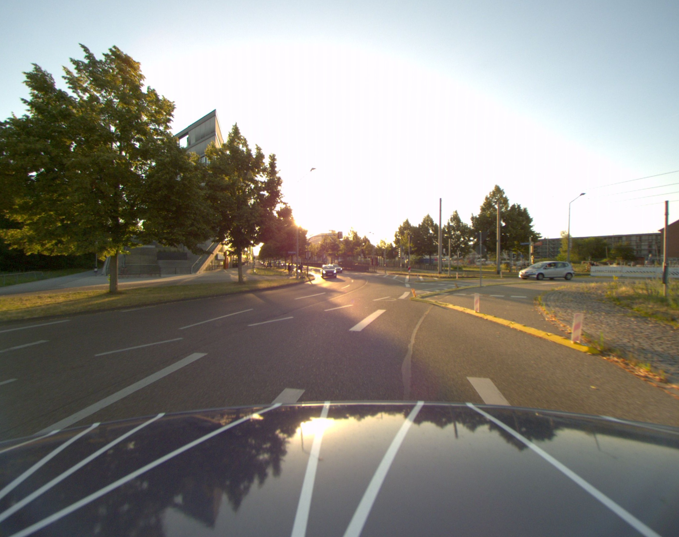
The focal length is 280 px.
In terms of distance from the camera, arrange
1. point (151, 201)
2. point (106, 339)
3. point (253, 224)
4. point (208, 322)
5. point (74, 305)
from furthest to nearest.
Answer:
point (253, 224) → point (151, 201) → point (74, 305) → point (208, 322) → point (106, 339)

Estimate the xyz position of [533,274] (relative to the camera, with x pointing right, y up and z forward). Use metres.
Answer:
(15.65, -0.50, 23.17)

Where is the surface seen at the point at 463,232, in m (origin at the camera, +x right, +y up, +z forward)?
(25.26, 7.45, 57.75)

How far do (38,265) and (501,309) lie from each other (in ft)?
238

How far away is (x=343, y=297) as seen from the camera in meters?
13.1

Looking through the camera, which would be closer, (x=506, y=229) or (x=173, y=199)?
(x=173, y=199)

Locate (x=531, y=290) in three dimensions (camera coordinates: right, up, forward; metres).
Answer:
(10.14, -1.13, 15.16)

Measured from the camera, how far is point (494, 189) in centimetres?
4993

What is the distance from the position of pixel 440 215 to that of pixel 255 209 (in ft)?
69.1

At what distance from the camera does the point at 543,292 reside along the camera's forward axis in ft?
45.6

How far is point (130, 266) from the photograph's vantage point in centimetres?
3448

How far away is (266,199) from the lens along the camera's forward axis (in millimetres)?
22123

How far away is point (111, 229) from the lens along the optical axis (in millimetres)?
14594

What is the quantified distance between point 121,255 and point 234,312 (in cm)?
928

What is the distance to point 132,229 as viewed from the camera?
49.5 feet

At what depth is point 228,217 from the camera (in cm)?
1976

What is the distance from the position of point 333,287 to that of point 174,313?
11.3 m

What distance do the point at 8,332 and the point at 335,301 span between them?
10.1 meters

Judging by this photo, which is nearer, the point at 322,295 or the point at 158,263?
the point at 322,295

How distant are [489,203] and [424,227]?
17.7 metres

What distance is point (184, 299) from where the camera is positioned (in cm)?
1219

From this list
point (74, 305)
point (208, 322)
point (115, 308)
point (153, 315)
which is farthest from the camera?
point (74, 305)

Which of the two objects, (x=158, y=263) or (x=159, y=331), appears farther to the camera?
(x=158, y=263)
